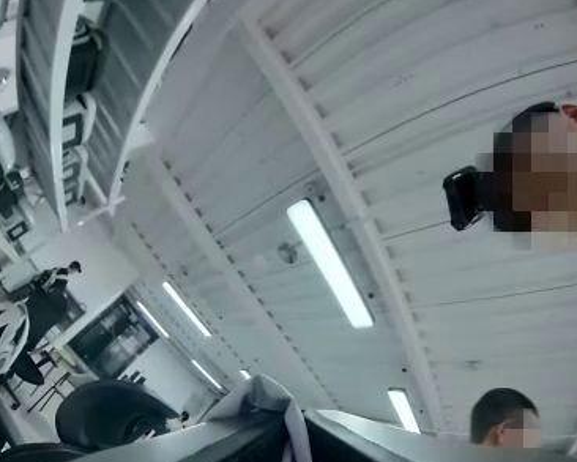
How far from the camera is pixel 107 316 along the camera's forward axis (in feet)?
15.006

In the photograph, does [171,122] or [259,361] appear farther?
[259,361]

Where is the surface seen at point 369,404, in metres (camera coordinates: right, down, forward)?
(1.328, 2.692, 2.994)

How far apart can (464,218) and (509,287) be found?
1.821 meters

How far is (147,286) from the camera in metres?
5.021

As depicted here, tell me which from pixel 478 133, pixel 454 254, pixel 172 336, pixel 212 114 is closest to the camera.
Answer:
pixel 478 133

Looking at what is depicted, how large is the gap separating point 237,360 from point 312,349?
2.311m

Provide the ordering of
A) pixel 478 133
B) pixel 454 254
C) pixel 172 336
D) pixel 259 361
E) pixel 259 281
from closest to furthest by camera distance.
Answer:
pixel 478 133
pixel 454 254
pixel 259 281
pixel 259 361
pixel 172 336

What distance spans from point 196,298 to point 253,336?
131.8 centimetres

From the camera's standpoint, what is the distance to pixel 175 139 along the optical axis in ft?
8.634

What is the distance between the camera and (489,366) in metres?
1.690

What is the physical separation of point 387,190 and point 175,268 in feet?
11.983

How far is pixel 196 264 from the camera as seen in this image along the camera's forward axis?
11.554 ft

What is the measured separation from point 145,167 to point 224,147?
1450mm

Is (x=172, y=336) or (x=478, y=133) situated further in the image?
(x=172, y=336)

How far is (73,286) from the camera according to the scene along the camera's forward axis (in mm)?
3789

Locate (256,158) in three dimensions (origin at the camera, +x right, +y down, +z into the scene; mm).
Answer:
(-290, -667, 2212)

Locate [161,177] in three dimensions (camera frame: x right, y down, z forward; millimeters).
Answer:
(-1550, -718, 2832)

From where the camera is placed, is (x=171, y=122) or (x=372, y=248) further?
(x=171, y=122)

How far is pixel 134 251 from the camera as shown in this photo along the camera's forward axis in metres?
4.497

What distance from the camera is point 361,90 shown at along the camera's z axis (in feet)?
4.997

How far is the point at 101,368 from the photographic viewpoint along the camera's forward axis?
13.345 feet

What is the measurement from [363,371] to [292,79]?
3292 millimetres
